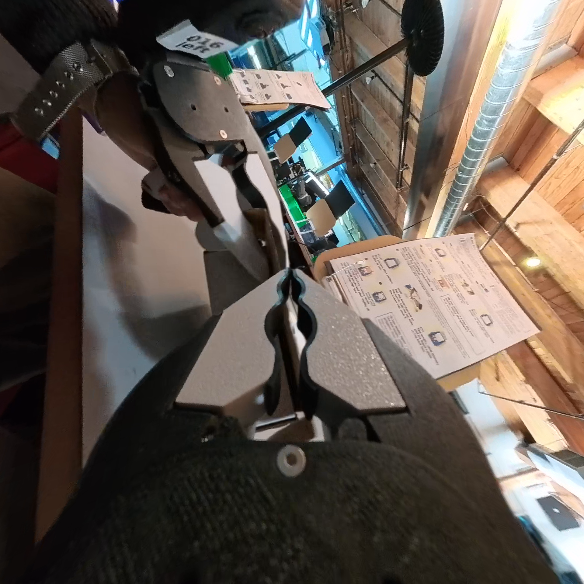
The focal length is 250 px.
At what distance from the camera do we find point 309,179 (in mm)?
2364

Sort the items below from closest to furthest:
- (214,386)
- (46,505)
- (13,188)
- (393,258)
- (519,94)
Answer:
(214,386) → (46,505) → (13,188) → (393,258) → (519,94)

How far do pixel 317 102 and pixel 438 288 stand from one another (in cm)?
112.2

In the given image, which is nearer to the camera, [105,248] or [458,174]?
[105,248]

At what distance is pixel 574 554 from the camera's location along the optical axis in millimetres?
4412

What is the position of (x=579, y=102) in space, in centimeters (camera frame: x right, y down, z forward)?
(231.2, -152.5, 197.0)

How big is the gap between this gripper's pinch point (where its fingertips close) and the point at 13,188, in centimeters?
30.0

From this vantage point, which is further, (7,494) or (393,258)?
(393,258)

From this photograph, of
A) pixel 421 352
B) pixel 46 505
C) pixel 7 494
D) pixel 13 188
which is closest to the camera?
pixel 46 505

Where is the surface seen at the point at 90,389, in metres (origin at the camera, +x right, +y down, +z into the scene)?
(-0.119, 0.058, 0.145)

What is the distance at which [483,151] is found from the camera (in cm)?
245.4

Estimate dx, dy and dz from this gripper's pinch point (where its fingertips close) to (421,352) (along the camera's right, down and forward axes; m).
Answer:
(0.240, 0.126, 0.300)

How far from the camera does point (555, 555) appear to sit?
4.445 meters

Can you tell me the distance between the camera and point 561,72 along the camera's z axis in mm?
2103

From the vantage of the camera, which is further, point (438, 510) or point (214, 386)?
point (214, 386)

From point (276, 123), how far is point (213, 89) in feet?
5.527

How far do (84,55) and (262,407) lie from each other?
0.240m

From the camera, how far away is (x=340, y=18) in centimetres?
492.4

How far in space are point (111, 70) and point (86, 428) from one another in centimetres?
22.4

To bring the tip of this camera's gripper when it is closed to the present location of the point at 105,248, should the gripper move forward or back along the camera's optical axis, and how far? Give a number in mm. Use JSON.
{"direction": "forward", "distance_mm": 47}

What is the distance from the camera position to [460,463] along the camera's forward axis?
0.175 feet

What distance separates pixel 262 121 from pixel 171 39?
4.567m

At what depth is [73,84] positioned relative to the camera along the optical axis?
0.161 m

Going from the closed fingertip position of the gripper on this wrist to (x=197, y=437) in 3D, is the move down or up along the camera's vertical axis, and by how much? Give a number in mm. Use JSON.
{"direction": "down", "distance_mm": 49}

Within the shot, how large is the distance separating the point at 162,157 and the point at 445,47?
303.3 cm

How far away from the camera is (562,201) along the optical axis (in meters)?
2.740

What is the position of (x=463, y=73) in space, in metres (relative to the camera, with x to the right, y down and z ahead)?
(1.596, -2.041, 2.285)
